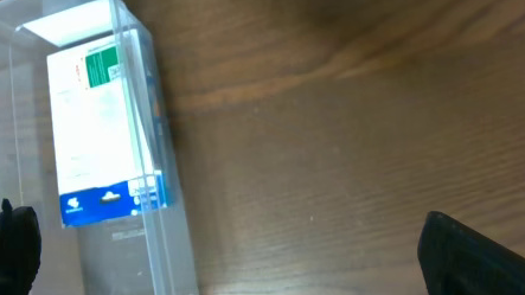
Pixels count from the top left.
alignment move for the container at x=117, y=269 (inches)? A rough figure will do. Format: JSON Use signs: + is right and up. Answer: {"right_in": -4, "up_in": -9}
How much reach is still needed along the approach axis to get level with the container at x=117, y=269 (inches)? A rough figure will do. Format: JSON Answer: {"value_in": 7}
